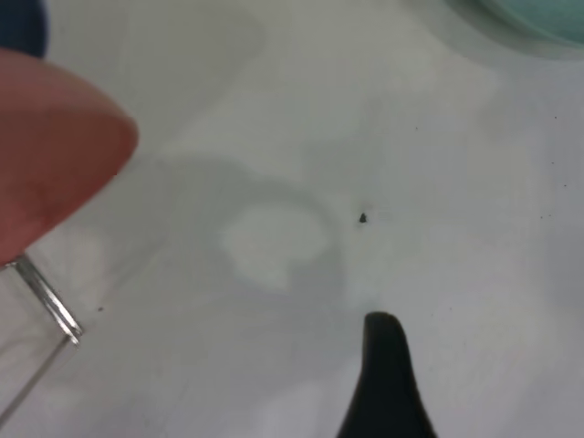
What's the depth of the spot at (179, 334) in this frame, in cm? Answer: approximately 24.4 cm
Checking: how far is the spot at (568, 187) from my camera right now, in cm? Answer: approximately 30.4 cm
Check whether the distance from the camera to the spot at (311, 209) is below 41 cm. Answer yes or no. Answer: yes
